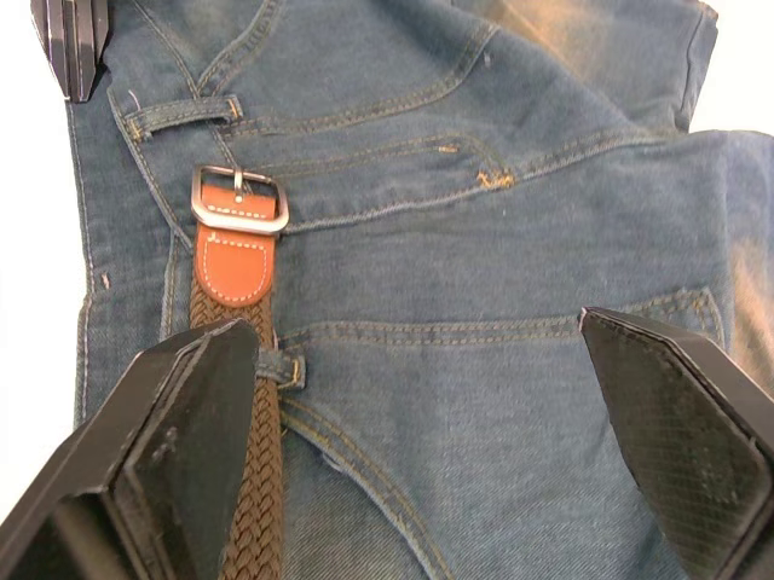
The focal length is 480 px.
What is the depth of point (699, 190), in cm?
24.8
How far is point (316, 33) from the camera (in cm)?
28.9
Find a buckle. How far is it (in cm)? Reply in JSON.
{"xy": [219, 220], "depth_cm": 19.2}
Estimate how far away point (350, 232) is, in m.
0.220
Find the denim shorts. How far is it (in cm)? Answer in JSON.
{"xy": [492, 172], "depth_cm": 24.8}
